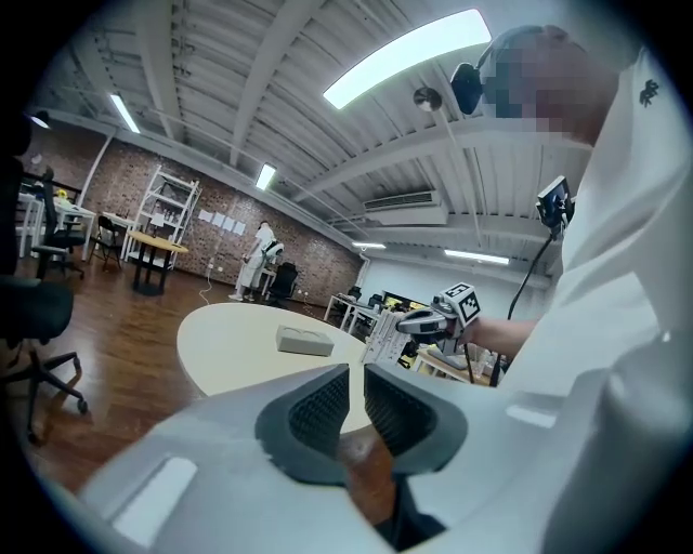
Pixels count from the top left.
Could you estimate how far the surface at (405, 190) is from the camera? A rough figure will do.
9 feet

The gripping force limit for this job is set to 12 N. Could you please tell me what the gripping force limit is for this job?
The gripping force limit for this job is 12 N.

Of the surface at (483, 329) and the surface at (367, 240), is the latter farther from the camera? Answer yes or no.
yes

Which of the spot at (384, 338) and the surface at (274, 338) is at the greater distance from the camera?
the surface at (274, 338)

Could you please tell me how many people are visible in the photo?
There are two people visible in the photo.

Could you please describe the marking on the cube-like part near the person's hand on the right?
It has black and white square marker patterns on it.

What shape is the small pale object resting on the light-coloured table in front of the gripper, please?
It is a rectangular block shape.

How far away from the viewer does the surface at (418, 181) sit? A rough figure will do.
8 feet

